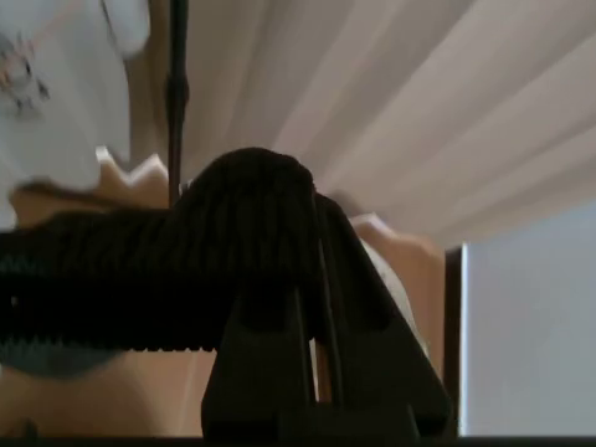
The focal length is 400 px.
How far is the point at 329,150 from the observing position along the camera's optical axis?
40.14 inches

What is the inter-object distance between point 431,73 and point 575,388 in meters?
0.79

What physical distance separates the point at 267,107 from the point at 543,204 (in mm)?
814

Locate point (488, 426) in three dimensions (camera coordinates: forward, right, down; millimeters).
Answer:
(1168, 536, 573)

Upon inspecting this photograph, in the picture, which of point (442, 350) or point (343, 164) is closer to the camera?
point (343, 164)

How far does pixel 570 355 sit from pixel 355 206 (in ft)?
2.27

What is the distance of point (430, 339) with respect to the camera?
1433 mm

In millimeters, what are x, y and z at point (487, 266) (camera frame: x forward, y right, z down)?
(1307, 591, 135)

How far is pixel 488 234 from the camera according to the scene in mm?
1349

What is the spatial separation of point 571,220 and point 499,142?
0.34 m

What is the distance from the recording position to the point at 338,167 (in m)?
1.11

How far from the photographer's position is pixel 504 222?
1275 millimetres

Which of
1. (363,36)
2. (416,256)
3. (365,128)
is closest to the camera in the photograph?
(363,36)

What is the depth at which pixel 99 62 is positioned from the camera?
0.67m

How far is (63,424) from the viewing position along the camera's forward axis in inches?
40.57

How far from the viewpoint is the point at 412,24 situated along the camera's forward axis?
634 millimetres

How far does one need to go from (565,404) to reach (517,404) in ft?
0.46

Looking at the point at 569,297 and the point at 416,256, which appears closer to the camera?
the point at 569,297

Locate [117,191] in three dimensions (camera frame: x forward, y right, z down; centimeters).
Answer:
(125.7, -57.8, -10.1)

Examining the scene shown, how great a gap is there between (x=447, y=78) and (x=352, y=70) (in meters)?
0.17

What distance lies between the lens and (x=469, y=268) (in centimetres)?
138.0

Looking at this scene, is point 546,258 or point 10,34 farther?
point 546,258

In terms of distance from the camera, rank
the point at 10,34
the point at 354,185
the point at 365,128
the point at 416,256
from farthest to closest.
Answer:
the point at 416,256
the point at 354,185
the point at 365,128
the point at 10,34
